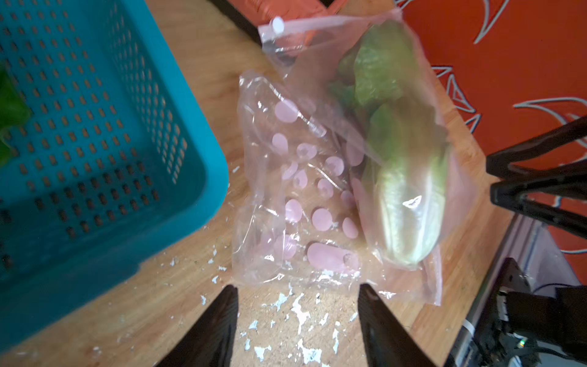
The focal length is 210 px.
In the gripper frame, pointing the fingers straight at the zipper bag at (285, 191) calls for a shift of 1.4 cm left and 4.1 cm down.
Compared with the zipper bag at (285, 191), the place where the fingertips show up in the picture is lower.
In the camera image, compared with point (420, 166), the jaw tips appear lower.
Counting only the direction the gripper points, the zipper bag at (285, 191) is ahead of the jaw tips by 15.9 cm.
